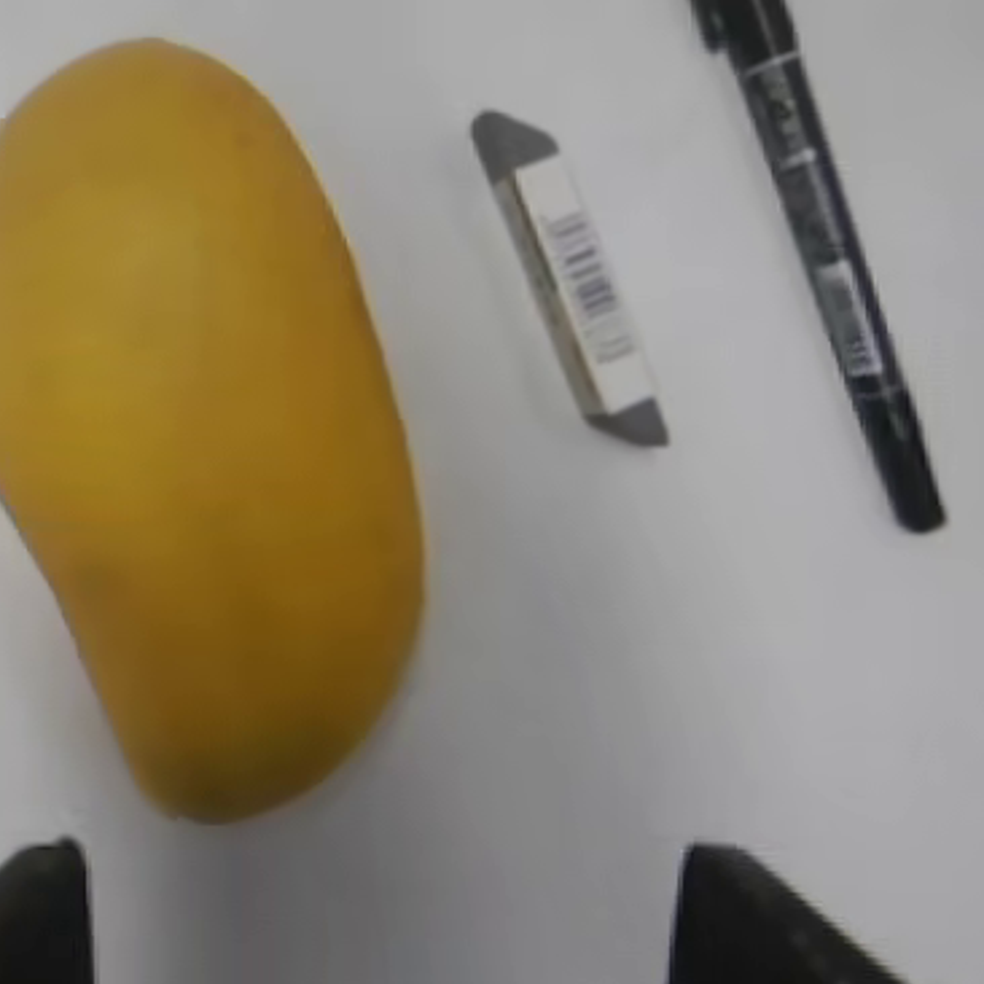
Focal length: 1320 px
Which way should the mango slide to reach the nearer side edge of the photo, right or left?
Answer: Left
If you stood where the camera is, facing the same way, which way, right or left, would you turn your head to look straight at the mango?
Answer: Left
